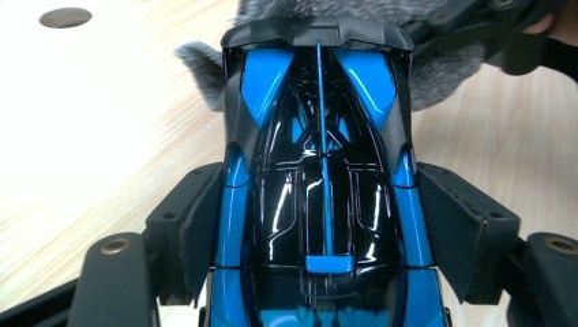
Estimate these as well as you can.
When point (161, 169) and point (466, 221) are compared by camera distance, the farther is point (161, 169).
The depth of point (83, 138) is 21.4 centimeters.
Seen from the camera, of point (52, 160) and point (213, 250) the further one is point (52, 160).
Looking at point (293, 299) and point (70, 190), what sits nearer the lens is point (293, 299).
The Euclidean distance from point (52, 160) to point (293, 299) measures 20.4 centimeters.
